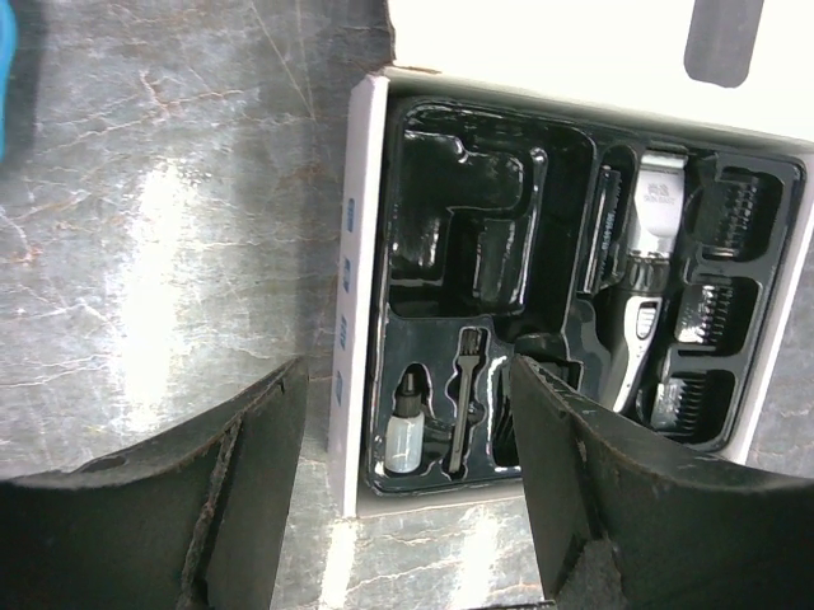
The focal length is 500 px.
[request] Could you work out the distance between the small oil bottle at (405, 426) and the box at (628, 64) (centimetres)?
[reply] 20.2 cm.
